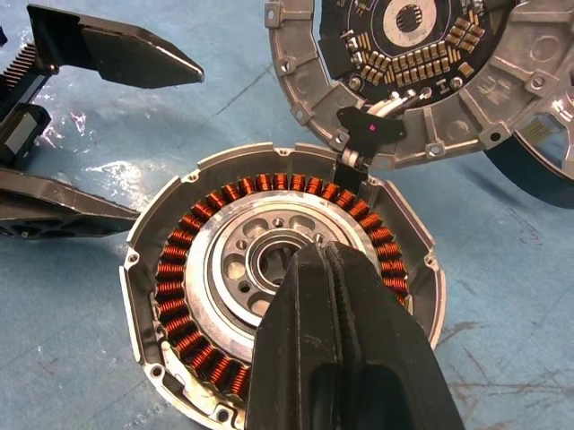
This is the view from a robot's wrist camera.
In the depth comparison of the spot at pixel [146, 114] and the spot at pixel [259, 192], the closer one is the spot at pixel [259, 192].
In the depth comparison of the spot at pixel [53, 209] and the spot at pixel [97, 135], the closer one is the spot at pixel [53, 209].
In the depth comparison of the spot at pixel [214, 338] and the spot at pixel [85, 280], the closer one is the spot at pixel [214, 338].
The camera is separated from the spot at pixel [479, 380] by 5.0 in.
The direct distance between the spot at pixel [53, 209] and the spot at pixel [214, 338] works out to 2.7 in.
